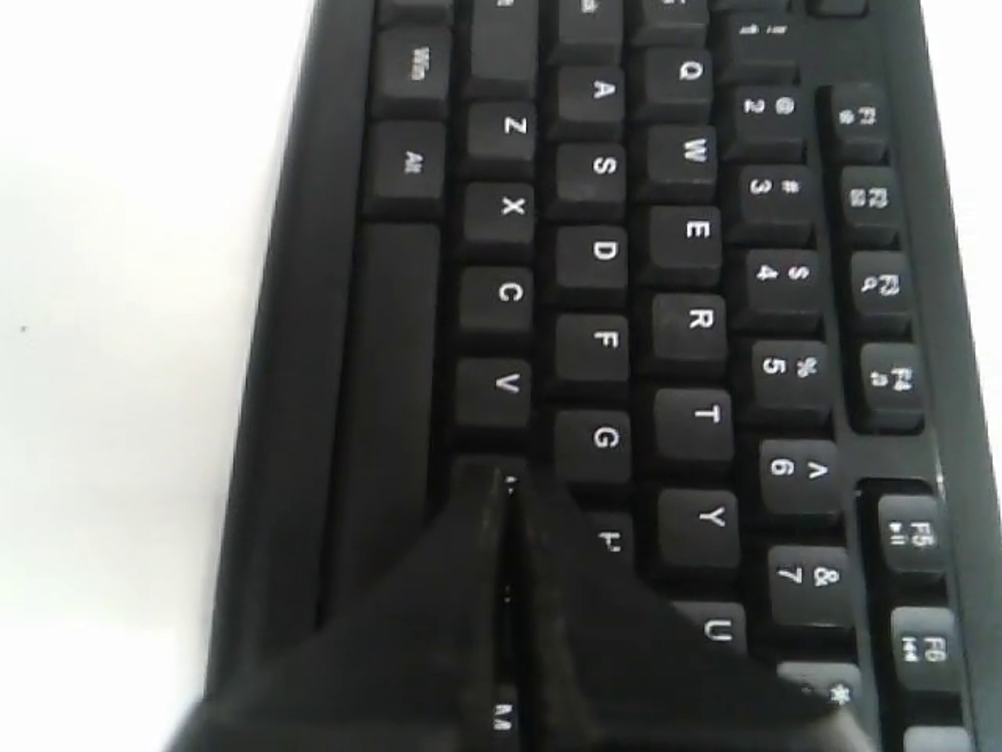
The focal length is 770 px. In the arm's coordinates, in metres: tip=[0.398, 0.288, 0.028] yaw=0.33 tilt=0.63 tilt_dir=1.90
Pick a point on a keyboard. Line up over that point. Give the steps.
Keyboard: pixel (620, 243)
Going straight down, the gripper lands at: (506, 560)
Error right in the image ≈ 0.022 m
Error up in the image ≈ 0.062 m
Image right, in the arm's axes = (cos(yaw), sin(yaw)) = (cos(0.33), sin(0.33)) = (0.946, 0.324)
Image up, in the arm's axes = (-sin(yaw), cos(yaw)) = (-0.324, 0.946)
Move = error right * image right + error up * image up = 0.022 * (0.946, 0.324) + 0.062 * (-0.324, 0.946) = (0.001, 0.066) m
Goal = tip + move = (0.398, 0.288) + (0.001, 0.066) = (0.399, 0.354) m
Length of the move = sqrt(0.001^2 + 0.066^2) = 0.066 m
Lined up already (within 0.02 m)? 0.066 >= 0.02, so no
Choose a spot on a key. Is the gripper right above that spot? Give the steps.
Key: pixel (404, 173)
Going straight down, the gripper lands at: (506, 560)
Error right in the image ≈ -0.022 m
Error up in the image ≈ 0.077 m
Image right, in the arm's axes = (cos(yaw), sin(yaw)) = (cos(0.33), sin(0.33)) = (0.946, 0.324)
Image up, in the arm's axes = (-sin(yaw), cos(yaw)) = (-0.324, 0.946)
Move = error right * image right + error up * image up = -0.022 * (0.946, 0.324) + 0.077 * (-0.324, 0.946) = (-0.046, 0.066) m
Goal = tip + move = (0.398, 0.288) + (-0.046, 0.066) = (0.352, 0.354) m
Length of the move = sqrt((-0.046)^2 + 0.066^2) = 0.080 m
Lined up (within 0.02 m)? 0.080 >= 0.02, so no
